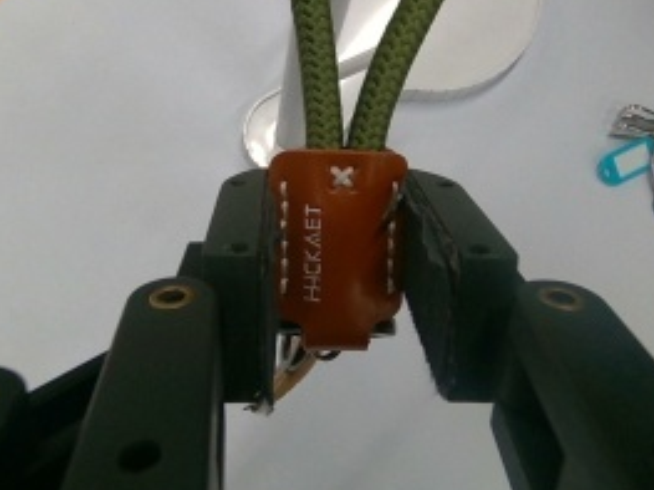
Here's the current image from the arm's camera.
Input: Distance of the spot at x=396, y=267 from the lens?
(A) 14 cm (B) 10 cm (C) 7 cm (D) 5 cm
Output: (B)
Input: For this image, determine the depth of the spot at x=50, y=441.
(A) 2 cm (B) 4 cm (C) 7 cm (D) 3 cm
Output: (C)
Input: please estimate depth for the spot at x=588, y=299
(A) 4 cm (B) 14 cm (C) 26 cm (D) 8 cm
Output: (D)
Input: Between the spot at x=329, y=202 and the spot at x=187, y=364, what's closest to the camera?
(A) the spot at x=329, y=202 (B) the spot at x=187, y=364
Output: (B)
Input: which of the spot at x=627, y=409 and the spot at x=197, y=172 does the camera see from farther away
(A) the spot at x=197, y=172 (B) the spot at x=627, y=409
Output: (A)
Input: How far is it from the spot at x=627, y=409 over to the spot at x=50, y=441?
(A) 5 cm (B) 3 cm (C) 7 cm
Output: (C)
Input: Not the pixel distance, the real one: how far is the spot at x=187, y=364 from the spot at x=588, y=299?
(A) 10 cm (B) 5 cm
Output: (B)
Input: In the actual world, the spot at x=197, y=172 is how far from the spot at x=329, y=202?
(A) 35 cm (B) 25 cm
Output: (B)
